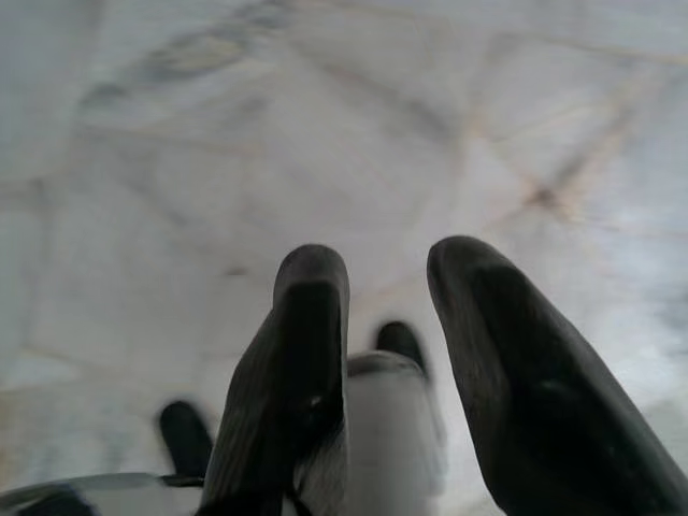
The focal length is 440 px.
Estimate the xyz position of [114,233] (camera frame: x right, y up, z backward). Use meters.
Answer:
(-0.424, 0.036, -0.797)

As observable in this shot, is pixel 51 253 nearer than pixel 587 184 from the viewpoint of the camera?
No

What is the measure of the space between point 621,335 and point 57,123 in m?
1.030

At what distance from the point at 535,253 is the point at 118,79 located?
2.631 ft

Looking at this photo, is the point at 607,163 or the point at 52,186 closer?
the point at 607,163

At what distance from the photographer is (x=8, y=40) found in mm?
847

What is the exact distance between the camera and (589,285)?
1.971ft

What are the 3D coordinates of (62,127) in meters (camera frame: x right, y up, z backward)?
(-0.541, 0.242, -0.830)

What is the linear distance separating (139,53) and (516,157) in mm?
708

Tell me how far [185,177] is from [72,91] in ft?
0.970

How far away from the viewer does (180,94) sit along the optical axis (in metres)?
0.803

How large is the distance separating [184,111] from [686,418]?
0.921 m

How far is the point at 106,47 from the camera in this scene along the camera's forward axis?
82.6 centimetres

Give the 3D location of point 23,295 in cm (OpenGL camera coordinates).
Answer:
(-60.0, -7.8, -80.6)

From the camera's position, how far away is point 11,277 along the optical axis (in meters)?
0.814

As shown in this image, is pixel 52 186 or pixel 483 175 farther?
pixel 52 186

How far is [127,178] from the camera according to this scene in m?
0.807

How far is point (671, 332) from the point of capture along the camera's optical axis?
58.5 cm

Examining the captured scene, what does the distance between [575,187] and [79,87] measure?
89.3cm

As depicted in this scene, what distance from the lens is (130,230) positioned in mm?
792

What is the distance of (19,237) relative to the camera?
2.701 feet
